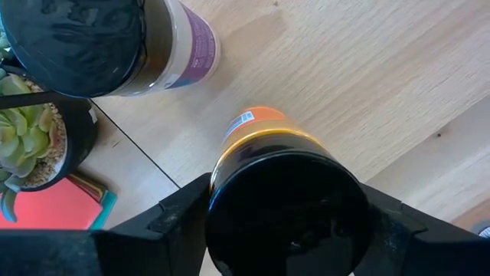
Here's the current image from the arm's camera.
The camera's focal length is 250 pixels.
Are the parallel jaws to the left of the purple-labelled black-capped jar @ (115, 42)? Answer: no
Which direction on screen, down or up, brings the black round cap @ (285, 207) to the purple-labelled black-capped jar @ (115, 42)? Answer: up
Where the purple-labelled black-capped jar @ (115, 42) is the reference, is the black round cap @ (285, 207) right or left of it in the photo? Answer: right
